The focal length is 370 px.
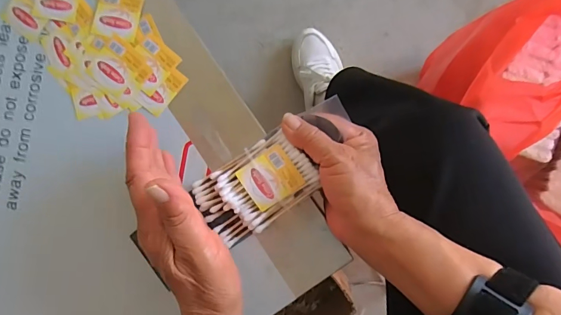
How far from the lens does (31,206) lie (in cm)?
33.3

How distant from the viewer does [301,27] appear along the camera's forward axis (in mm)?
788

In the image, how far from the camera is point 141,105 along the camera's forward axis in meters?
0.323

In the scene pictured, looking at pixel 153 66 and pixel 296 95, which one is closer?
pixel 153 66

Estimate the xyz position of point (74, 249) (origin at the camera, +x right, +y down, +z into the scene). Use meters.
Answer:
(-0.201, 0.090, 0.364)

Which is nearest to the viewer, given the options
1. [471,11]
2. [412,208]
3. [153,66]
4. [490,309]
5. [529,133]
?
[490,309]

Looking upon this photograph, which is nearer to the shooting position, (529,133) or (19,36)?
(19,36)

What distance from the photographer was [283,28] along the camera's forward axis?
79.0 cm

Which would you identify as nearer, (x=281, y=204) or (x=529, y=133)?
(x=281, y=204)

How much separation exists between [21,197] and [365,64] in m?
0.645

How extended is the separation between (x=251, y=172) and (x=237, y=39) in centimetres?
57.0

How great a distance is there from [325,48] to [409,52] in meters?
0.188

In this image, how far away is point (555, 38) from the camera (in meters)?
0.530

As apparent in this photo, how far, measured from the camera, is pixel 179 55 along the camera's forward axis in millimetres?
323

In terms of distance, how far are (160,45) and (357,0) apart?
57.9cm

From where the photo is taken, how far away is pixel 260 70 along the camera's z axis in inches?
30.94

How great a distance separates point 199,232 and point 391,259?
0.135 metres

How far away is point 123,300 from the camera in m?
0.400

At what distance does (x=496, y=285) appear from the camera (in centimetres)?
23.5

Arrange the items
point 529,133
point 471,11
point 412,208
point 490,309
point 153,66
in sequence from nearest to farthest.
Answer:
1. point 490,309
2. point 412,208
3. point 153,66
4. point 529,133
5. point 471,11

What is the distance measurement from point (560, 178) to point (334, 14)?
50.7 cm

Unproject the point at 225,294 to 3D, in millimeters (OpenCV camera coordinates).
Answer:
(-35, 87, 237)

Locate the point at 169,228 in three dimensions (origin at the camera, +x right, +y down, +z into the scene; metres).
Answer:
(-0.068, 0.044, 0.229)
